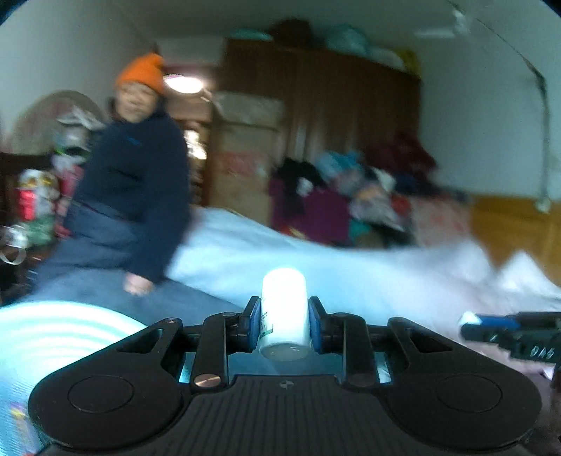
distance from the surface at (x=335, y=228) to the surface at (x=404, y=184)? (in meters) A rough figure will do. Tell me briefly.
Taking depth into account, the surface at (x=335, y=228) and the surface at (x=404, y=184) are 0.6 m apart.
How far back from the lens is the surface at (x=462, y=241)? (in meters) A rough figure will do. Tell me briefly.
The z-distance from the camera to the surface at (x=462, y=241) is 1.1 m.
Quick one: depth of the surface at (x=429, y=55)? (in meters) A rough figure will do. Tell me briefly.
Looking through the camera, the surface at (x=429, y=55) is about 2.0 m away.
